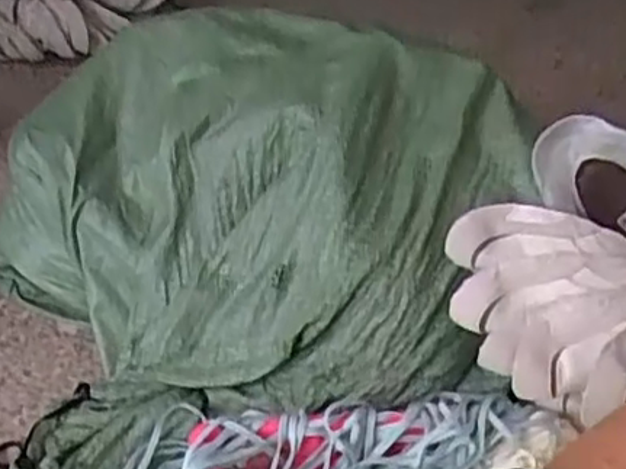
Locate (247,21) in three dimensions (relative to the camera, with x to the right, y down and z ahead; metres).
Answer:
(-0.076, -0.247, 0.960)

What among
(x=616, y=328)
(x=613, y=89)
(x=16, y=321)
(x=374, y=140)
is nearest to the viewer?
(x=616, y=328)

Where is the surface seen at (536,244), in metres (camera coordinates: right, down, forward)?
(0.213, 0.010, 0.816)

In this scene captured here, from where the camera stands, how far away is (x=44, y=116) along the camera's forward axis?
1.035 meters

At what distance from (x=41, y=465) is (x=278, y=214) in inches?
15.14

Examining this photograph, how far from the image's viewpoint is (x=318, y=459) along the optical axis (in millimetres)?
848

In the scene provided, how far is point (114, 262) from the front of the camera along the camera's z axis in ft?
3.326

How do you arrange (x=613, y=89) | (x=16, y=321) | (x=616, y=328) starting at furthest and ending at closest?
(x=613, y=89) > (x=16, y=321) > (x=616, y=328)

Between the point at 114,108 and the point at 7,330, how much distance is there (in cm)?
33.2

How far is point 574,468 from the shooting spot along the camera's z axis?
1.115ft

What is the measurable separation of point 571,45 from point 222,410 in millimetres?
842

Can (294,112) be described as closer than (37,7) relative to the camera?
Yes

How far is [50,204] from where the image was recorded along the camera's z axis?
1053mm

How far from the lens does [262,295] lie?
919mm

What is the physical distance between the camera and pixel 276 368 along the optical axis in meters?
0.927

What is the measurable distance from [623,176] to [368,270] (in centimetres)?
26.5

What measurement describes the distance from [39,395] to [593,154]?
2.268 feet

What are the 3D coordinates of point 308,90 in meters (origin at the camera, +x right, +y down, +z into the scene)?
(-0.005, -0.164, 0.951)

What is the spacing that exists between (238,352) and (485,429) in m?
0.279

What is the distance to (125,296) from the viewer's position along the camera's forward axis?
101.0 centimetres

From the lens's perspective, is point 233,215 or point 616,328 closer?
point 616,328

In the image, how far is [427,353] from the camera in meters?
0.877

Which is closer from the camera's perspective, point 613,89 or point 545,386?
point 545,386
